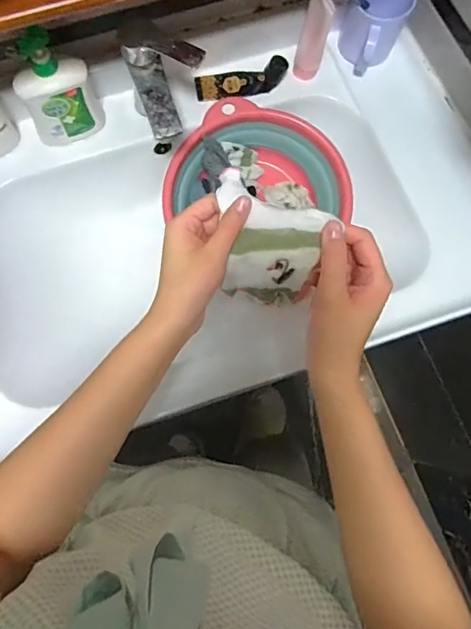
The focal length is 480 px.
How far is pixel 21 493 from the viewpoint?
1.140 ft

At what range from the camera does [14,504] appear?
34.6cm

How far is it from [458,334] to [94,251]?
2.684 ft

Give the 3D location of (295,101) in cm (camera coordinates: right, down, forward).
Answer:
(9.3, -32.7, 71.0)

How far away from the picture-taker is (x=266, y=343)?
0.618 meters

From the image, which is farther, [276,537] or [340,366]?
[276,537]

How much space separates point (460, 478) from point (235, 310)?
3.584 ft

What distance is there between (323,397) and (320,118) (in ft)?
1.608

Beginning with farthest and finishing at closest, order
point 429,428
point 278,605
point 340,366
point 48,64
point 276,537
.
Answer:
point 429,428 → point 48,64 → point 276,537 → point 340,366 → point 278,605

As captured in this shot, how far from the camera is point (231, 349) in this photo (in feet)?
2.036

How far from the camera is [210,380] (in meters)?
0.614

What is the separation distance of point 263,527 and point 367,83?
62.0 cm

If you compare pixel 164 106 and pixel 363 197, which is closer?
pixel 164 106

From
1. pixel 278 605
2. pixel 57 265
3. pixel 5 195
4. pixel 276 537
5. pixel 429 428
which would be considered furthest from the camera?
pixel 429 428

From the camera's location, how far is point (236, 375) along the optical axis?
0.615 metres

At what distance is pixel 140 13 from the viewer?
0.598m

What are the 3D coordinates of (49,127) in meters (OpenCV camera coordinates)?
(-0.262, -0.263, 0.632)

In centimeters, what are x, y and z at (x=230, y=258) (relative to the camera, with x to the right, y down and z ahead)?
(-0.5, -4.4, 37.3)

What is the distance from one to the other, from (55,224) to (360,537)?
0.596m

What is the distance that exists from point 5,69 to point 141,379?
52.6cm

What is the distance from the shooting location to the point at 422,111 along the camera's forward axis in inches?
27.48

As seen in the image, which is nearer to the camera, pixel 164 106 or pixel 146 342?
pixel 146 342

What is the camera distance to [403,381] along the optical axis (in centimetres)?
152.0
